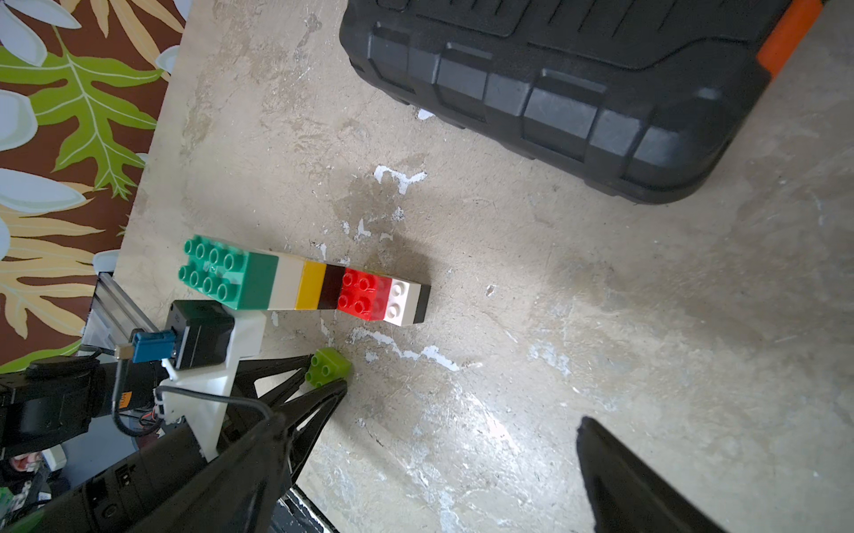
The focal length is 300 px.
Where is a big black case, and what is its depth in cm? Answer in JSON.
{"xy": [577, 83], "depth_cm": 15.3}
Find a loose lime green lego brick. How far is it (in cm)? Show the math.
Pixel: (328, 364)
Edges: (307, 372), (347, 359)
Size in pixels = sqrt((347 - 307)**2 + (372 - 359)**2) = 42 px
Real size ~ 4.0 cm
Depth = focal length * real size / size in pixels = 300 * 4.0 / 42 = 28.6 cm
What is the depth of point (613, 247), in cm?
20.6
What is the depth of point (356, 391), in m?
0.289
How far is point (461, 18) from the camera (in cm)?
18.8
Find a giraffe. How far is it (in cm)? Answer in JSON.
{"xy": [304, 285], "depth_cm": 20.2}
